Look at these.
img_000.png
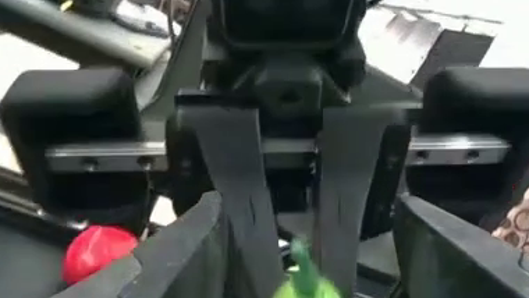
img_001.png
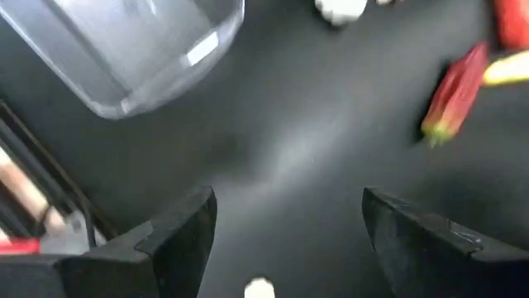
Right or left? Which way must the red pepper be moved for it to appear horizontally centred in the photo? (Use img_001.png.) left
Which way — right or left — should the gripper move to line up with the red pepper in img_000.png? left
